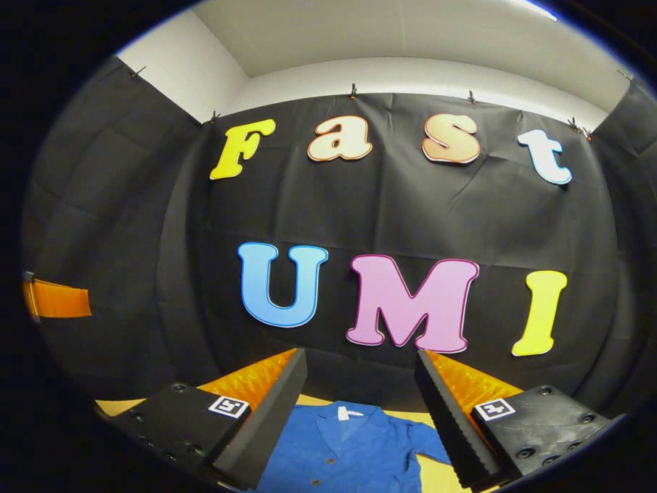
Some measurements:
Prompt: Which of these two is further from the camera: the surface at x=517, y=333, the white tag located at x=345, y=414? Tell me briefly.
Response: The white tag located at x=345, y=414, by depth.

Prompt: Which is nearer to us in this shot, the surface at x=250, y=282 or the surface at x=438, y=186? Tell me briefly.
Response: the surface at x=438, y=186

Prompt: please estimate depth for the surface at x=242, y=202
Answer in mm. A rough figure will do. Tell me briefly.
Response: 779 mm from the camera.

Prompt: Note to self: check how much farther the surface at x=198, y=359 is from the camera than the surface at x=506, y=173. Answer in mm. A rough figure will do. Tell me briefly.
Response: My estimate is 221 mm.

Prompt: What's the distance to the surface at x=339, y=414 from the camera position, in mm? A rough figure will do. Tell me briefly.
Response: It's about 557 mm away.

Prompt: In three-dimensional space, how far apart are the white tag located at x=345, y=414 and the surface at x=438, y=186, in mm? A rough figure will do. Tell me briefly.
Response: Somewhere around 863 mm.

